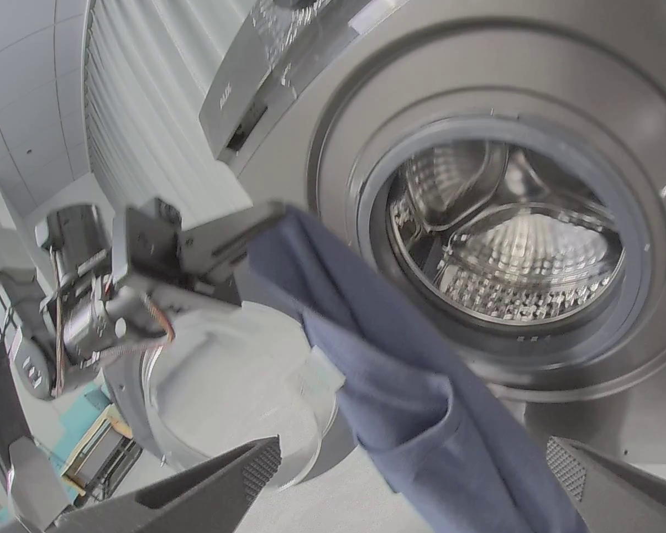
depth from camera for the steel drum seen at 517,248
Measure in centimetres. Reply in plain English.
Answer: Roughly 50.5 centimeters.
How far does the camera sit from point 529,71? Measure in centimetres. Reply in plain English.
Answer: It's 15.0 centimeters away.
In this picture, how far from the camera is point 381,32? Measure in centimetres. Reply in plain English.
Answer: Around 19.3 centimeters.
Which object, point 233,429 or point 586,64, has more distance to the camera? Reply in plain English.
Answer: Point 233,429 is further away.
